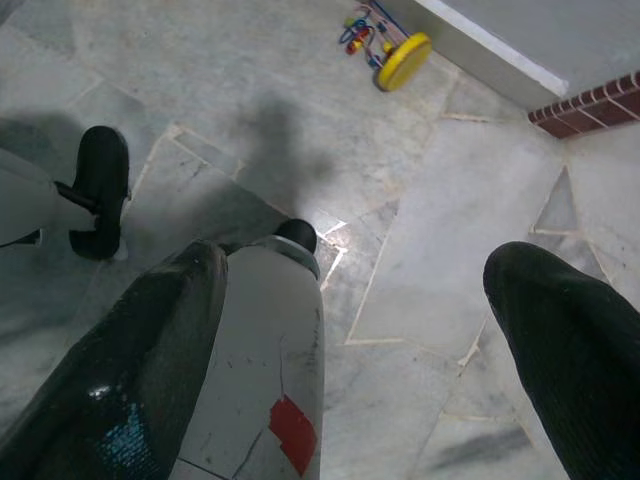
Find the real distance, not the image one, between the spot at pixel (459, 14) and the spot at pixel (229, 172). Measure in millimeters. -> 376
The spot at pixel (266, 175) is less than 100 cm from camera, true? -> yep
